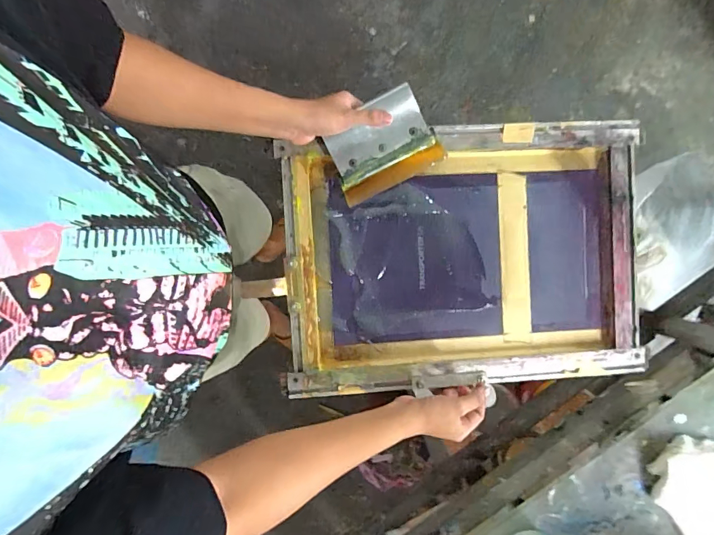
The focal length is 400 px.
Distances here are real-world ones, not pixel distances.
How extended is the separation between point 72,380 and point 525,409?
2.463 feet

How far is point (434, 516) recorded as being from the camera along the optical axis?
0.712 metres

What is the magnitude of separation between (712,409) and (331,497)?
49.13 inches

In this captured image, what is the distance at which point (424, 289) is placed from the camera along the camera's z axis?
647 mm

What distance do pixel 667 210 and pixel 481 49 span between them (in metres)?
0.824

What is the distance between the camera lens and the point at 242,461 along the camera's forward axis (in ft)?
1.393

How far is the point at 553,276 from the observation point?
67.2 centimetres

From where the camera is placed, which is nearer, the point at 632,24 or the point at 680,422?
the point at 680,422

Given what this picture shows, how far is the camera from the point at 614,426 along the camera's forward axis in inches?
26.30

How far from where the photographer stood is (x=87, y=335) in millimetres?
275

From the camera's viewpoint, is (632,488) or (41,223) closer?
(41,223)

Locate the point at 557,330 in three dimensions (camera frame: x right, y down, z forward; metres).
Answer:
(0.332, 0.105, 0.667)

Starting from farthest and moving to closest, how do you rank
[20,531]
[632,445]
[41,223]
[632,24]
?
[632,24] → [632,445] → [41,223] → [20,531]

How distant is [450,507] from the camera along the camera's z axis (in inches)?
27.86

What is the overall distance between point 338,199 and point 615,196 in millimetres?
435

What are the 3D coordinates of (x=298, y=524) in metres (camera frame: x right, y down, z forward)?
(-0.216, 0.952, 1.497)

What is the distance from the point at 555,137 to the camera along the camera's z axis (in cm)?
62.8

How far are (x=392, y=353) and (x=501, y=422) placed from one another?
29.7cm

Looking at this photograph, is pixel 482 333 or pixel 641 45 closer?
pixel 482 333

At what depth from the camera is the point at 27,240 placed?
0.227 metres

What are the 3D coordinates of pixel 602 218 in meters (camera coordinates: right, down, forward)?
(0.393, -0.079, 0.647)

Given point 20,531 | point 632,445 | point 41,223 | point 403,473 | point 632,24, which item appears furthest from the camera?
point 632,24

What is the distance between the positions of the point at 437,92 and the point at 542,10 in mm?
483
